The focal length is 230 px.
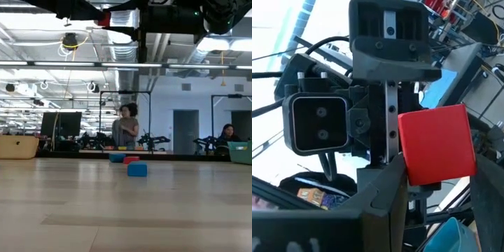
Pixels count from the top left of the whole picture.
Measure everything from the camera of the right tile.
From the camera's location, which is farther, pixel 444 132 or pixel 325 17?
pixel 325 17

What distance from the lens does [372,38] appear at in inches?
6.45

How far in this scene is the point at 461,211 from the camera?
53.9 cm

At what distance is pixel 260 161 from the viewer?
3.440m

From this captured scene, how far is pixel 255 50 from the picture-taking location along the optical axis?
3384mm

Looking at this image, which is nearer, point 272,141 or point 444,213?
point 444,213

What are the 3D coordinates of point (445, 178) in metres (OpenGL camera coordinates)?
(0.028, -0.022, -0.091)

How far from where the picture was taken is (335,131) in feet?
0.641

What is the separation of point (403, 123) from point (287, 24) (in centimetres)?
393.9

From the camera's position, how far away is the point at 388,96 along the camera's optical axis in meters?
0.179

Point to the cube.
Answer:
(437, 143)

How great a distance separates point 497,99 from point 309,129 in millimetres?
2812

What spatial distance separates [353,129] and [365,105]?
22 mm

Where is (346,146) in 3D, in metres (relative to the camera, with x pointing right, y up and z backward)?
(-0.026, -0.017, -0.198)

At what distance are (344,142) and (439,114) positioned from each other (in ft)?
0.388

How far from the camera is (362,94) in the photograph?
194 mm

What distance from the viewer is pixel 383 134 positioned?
18.6 centimetres
